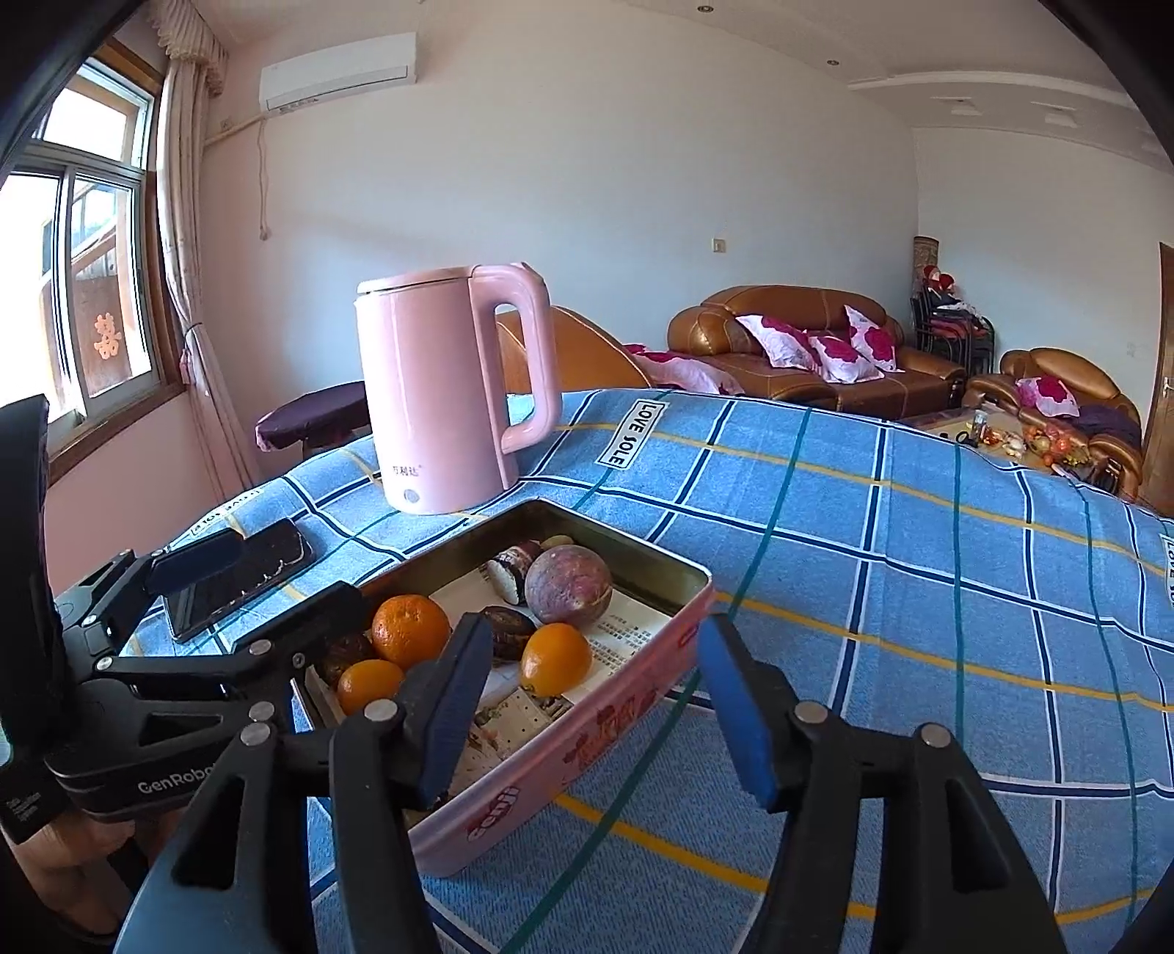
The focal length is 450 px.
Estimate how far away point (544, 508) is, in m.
0.309
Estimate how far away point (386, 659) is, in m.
0.215
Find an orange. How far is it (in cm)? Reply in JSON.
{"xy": [556, 657], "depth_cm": 20.8}
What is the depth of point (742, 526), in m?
0.330
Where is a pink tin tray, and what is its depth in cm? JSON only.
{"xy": [467, 826], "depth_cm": 12.8}
